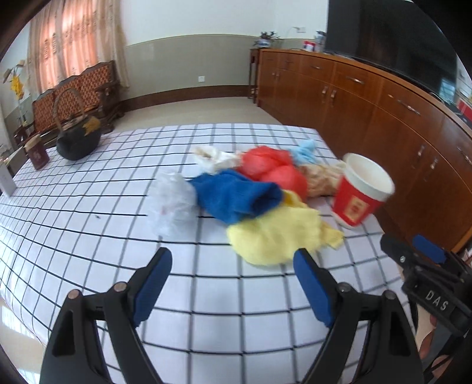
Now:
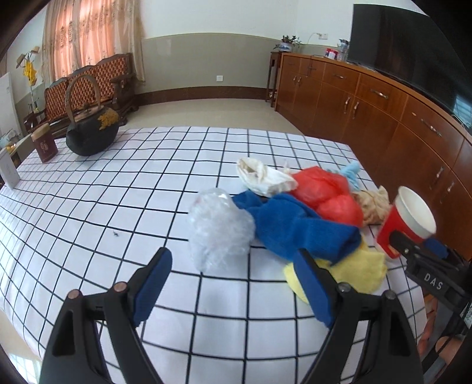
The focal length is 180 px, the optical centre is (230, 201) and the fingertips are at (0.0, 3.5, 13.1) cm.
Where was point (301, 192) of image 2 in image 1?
[246, 168]
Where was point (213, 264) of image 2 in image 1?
[166, 229]
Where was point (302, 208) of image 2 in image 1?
[240, 178]
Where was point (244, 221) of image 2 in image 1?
[185, 191]
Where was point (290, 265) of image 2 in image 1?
[230, 228]
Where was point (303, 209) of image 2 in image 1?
[239, 179]
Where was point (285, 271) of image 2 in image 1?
[228, 234]
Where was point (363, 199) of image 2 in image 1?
[311, 170]
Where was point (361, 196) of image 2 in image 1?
[309, 168]
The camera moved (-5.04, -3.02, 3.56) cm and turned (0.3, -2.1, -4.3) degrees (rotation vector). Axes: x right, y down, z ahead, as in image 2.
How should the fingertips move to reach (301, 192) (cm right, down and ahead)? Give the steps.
Same point in image 1: (246, 168)
Lens distortion: too large to triangulate
Estimated depth ≈ 19.6 cm
Right of the camera ≈ 8.3 cm
Down from the camera ≈ -1.0 cm
From the fingertips = (right, down, depth) − fingertips = (8.3, -1.0, 19.6) − (0.0, 3.5, 13.1) = (8.3, -4.5, 6.5) cm
Between the fingers? no
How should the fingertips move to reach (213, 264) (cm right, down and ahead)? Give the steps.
Same point in image 1: (166, 229)
Lens distortion: small
Corrected for the turn = (166, 229) rotated by (-0.3, 2.1, 4.3) degrees = (171, 225)
Parallax in x = 171 − 213 = -42 px
Pixels from centre = 171 − 230 = -59 px
Depth = (focal length × move right − pixels from centre × move ahead) / parallax = (180 × (-5.04) − (-59) × 3.56) / (-42) = (-907.2 − (-210.04)) / (-42) = -697.16 / (-42) = 16.6 cm
Right of the camera ≈ -1.6 cm
Down from the camera ≈ 6.1 cm
From the fingertips = (right, down, depth) − fingertips = (-1.6, 6.1, 16.6) − (0.0, 3.5, 13.1) = (-1.6, 2.6, 3.5) cm
Between the fingers? no
